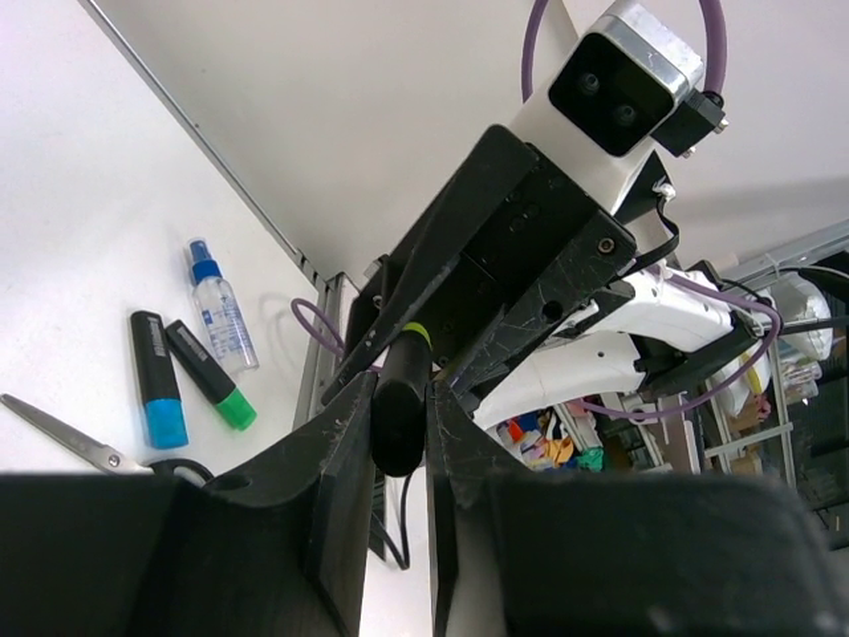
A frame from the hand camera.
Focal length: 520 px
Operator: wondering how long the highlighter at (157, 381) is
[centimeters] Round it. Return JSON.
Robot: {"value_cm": 10}
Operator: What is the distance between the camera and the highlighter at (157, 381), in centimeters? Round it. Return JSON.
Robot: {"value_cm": 36}
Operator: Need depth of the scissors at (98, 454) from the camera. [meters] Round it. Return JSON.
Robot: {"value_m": 0.31}
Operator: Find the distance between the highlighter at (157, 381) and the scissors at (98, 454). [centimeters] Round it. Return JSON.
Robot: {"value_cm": 7}
